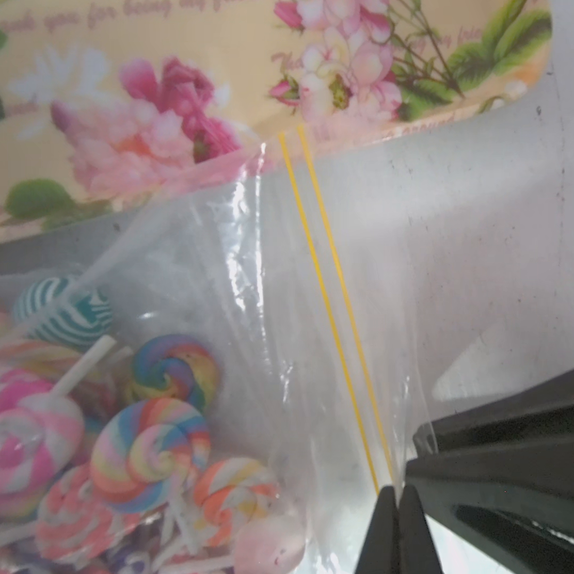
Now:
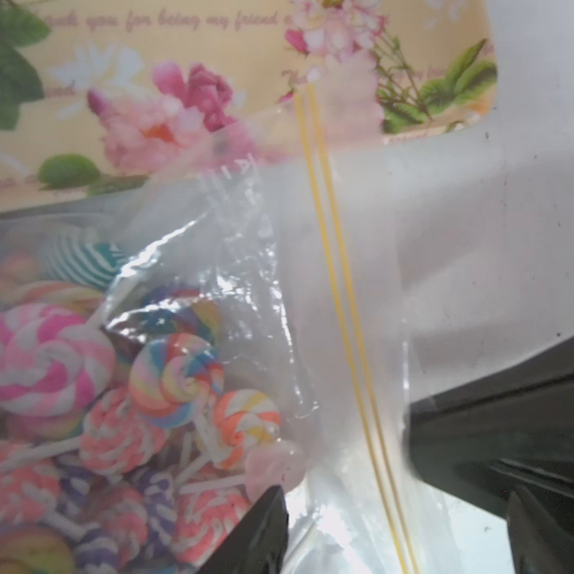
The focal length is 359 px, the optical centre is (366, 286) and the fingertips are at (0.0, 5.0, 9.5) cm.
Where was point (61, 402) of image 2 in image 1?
[16, 480]
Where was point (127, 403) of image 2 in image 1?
[90, 484]
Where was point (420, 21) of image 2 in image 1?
out of view
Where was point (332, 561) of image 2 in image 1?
out of view
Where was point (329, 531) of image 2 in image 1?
out of view
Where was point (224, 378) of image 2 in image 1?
[211, 448]
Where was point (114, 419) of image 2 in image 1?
[76, 501]
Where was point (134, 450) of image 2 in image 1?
[101, 533]
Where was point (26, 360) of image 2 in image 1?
out of view
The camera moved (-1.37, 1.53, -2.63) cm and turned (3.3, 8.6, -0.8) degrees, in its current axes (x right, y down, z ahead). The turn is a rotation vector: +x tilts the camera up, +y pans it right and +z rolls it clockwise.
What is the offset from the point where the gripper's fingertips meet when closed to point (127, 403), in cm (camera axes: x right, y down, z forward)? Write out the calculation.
Same point in image 1: (90, 484)
Lens distortion: small
Corrected for the turn = (90, 484) rotated by (-3.3, -8.6, 0.8) degrees = (-25, 539)
Parallax in x = -25 - 127 = -152 px
Pixels from centre = -25 - 366 = -391 px
Depth = (focal length * move right - pixels from centre * move ahead) / parallax = (359 * (-1.37) - (-391) * (-2.63)) / (-152) = (-491.83 - 1028.33) / (-152) = -1520.16 / (-152) = 10.0 cm
Right of the camera ~ -6.7 cm
Down from the camera ~ 3.0 cm
Offset = (right, down, depth) - fingertips = (-6.7, 3.0, 10.0) - (0.0, 5.0, 9.5) = (-6.7, -2.0, 0.5) cm
If I closed now, would that point be between the fingertips? no
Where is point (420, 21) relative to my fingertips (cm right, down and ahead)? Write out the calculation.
Same point in image 1: out of view, so can't triangulate
Depth by eye ~ 15.5 cm
Right of the camera ~ 2.3 cm
Down from the camera ~ -10.8 cm
Offset = (right, down, depth) - fingertips = (2.3, -10.8, 15.5) - (0.0, 5.0, 9.5) = (2.3, -15.8, 6.0) cm
If I closed now, would that point be between the fingertips? no
